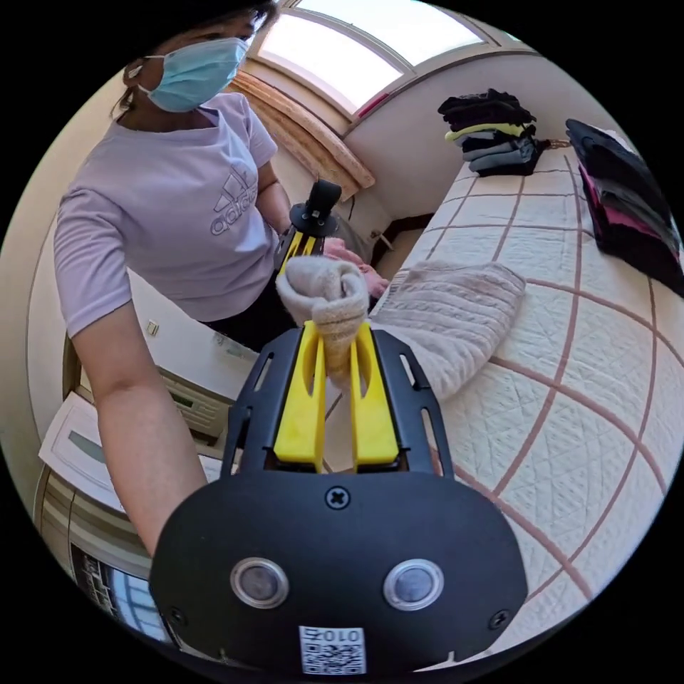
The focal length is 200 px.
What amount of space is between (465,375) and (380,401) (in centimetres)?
20.0

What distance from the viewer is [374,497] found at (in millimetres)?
45

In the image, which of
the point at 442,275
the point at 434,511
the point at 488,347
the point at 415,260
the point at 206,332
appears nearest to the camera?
the point at 434,511

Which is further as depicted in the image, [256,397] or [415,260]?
[415,260]

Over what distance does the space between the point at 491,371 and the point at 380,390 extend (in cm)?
22.8

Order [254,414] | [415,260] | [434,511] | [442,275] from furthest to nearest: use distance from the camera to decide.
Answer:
[415,260] → [442,275] → [254,414] → [434,511]

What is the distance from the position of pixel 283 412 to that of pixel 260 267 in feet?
1.443

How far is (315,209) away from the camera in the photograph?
275mm

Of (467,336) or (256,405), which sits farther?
(467,336)

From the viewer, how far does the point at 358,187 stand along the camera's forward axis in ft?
3.533

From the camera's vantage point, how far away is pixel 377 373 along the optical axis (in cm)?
8.7

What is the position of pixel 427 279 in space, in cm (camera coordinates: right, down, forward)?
(15.5, -12.7, 33.3)

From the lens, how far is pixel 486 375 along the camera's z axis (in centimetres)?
22.2

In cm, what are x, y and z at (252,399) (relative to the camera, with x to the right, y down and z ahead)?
(-3.6, 2.0, 7.5)

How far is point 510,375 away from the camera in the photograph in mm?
197

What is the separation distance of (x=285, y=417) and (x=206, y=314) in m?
0.472

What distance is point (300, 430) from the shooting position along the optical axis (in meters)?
0.066

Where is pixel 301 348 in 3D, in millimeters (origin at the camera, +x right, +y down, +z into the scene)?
(-20, 0, 97)

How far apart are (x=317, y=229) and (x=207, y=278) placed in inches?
9.63

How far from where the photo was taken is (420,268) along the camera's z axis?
35.1 centimetres

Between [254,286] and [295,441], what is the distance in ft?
1.478

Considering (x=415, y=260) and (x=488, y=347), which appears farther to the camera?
(x=415, y=260)

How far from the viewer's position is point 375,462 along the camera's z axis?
60 millimetres
